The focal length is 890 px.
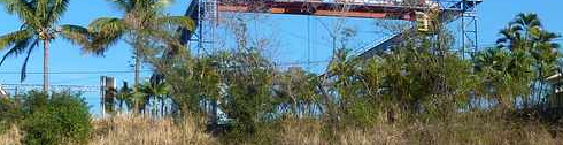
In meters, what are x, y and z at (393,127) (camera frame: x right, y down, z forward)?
(2.66, 1.30, 21.06)

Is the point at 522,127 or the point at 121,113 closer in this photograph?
the point at 522,127

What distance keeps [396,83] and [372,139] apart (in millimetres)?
3640

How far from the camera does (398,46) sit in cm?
2426

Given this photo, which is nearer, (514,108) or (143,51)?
(514,108)

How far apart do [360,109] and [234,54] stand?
565cm

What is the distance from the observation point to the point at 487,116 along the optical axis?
69.8 feet

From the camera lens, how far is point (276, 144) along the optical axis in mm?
21997

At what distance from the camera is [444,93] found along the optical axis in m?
22.5

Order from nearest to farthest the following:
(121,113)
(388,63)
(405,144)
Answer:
1. (405,144)
2. (388,63)
3. (121,113)

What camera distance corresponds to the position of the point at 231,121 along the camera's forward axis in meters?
25.3

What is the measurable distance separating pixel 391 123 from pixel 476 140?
332 cm

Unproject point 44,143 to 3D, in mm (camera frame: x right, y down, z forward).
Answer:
(-6630, 1975, 24807)

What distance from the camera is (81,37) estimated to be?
36250mm

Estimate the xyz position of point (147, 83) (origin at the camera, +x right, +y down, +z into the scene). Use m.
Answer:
(-6.06, 0.50, 40.26)

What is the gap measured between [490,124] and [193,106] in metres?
10.2

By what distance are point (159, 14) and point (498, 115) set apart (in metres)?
17.4

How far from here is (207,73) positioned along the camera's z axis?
27.5 metres

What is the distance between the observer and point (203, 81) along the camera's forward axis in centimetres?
2735

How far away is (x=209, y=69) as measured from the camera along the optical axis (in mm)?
27577

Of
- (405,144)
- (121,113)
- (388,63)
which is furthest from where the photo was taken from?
(121,113)

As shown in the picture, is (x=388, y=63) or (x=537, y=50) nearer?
(x=388, y=63)

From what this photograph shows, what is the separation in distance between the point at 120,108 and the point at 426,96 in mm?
13720
